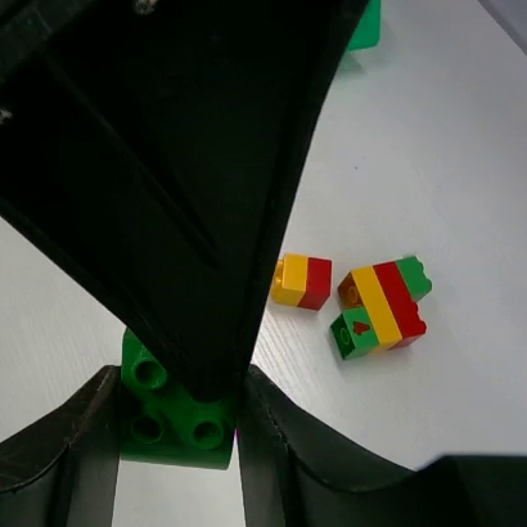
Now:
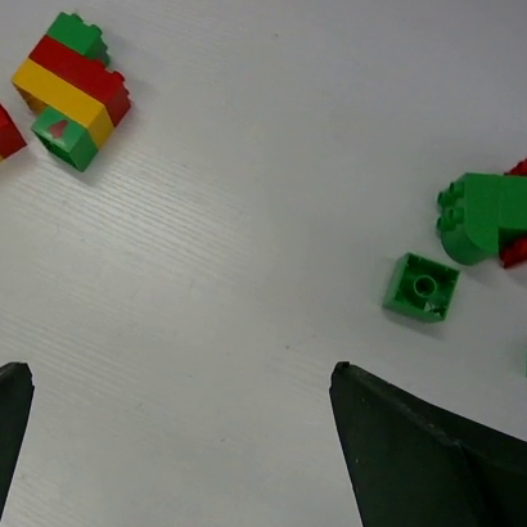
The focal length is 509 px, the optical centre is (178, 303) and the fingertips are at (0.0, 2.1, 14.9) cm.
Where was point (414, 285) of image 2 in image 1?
out of view
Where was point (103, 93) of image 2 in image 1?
[407, 330]
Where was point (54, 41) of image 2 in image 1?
[397, 271]
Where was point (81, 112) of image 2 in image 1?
[384, 331]
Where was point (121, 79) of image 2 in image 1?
[424, 329]
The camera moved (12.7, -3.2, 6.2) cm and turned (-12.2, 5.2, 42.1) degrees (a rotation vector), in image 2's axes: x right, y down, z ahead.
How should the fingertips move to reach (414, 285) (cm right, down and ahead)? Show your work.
Same point in image 1: out of view, so can't triangulate
Depth ≈ 29.0 cm
Right of the camera ≈ 13.6 cm
Down from the camera ≈ -1.1 cm
From the fingertips = (right, down, depth) − fingertips = (13.6, -1.1, 29.0) − (0.0, 2.1, 14.9) = (13.6, -3.2, 14.1) cm
Between the fingers? no
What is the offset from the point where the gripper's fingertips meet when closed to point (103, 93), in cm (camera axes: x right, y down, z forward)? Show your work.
Same point in image 1: (407, 330)
Lens distortion: small
With the camera's turn undone = (407, 330) rotated by (12.2, -5.2, -42.1) degrees = (286, 84)
Disparity in x = 286 − 103 = 183 px
Pixels from centre = 286 − 178 = 108 px
Depth = (focal length × move right − pixels from centre × move ahead) ÷ disparity = (509 × 12.7 − 108 × 6.2) ÷ 183 = (6464.3 − 669.6) ÷ 183 = 5794.7 ÷ 183 = 31.7 cm
Right of the camera ≈ -4.7 cm
Down from the camera ≈ -13.2 cm
From the fingertips = (right, down, depth) − fingertips = (-4.7, -13.2, 31.7) − (0.0, 2.1, 14.9) = (-4.7, -15.3, 16.8) cm
Between the fingers? no
